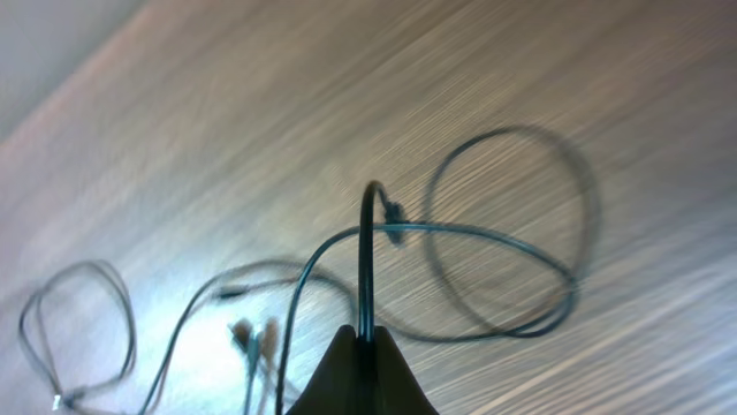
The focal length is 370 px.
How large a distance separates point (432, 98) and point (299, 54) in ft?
0.434

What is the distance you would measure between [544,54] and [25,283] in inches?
22.13

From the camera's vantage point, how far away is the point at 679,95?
9.79 inches

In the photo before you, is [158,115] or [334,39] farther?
[158,115]

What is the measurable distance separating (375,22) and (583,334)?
0.954 feet

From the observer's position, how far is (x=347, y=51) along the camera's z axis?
328 mm

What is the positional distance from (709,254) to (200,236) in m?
0.387

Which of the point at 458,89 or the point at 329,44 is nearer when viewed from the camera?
the point at 458,89

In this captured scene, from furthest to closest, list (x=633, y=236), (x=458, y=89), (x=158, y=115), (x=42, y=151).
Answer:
1. (x=42, y=151)
2. (x=158, y=115)
3. (x=458, y=89)
4. (x=633, y=236)

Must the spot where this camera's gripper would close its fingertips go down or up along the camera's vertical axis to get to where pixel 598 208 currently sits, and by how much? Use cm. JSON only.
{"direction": "up", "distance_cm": 3.4}

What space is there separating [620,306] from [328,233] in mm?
213

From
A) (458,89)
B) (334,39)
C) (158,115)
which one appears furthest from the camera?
(158,115)

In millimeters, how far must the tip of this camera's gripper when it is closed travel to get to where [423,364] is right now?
202

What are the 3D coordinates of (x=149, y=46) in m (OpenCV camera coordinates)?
(-0.233, -0.173, 0.400)

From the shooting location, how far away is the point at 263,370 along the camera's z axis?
311 millimetres

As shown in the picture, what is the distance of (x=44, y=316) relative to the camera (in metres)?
0.394

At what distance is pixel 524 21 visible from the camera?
286mm

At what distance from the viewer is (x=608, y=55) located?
265 millimetres

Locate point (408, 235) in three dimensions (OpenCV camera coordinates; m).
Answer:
(0.034, 0.023, 0.290)

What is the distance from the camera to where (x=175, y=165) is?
368 millimetres

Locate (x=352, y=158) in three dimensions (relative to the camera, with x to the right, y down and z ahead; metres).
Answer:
(-0.010, -0.040, 0.313)

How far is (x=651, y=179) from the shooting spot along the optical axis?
0.810ft

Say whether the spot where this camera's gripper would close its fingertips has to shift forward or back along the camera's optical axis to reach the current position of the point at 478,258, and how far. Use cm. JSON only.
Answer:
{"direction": "forward", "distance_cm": 17.8}

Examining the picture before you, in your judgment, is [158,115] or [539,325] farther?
[158,115]

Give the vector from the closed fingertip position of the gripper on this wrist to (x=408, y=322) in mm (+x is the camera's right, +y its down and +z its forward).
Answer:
(33, 52, 187)

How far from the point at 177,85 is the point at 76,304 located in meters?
0.249

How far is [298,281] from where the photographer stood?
1.025 ft
